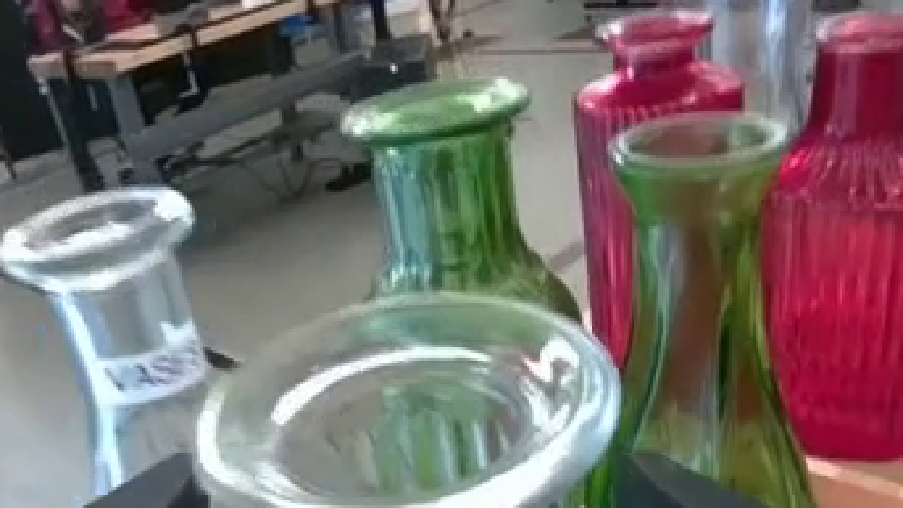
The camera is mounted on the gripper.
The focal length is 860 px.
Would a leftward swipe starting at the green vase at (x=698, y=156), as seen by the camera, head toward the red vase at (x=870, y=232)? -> No.
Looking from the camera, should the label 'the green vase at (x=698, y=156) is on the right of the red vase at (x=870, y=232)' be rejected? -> Yes.
